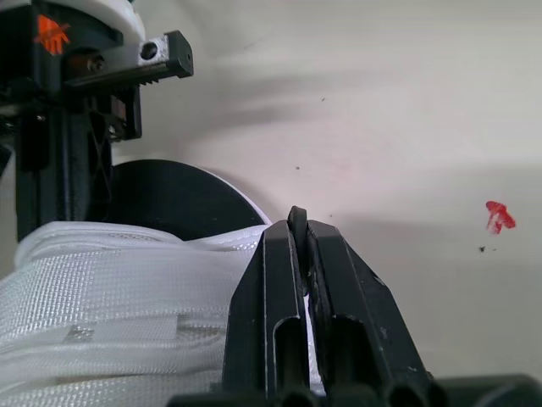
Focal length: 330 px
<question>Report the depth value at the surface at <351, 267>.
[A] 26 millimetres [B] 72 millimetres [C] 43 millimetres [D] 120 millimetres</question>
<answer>[B] 72 millimetres</answer>
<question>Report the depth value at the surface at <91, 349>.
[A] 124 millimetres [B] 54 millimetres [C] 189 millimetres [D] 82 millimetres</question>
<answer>[D] 82 millimetres</answer>
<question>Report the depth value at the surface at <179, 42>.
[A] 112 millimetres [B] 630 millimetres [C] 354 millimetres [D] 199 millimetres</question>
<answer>[A] 112 millimetres</answer>
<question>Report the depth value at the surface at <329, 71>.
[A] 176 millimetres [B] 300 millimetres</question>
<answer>[A] 176 millimetres</answer>
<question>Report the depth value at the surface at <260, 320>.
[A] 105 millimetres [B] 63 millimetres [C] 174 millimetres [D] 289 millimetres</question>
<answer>[B] 63 millimetres</answer>
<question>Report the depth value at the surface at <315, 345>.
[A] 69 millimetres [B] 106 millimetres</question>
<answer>[A] 69 millimetres</answer>
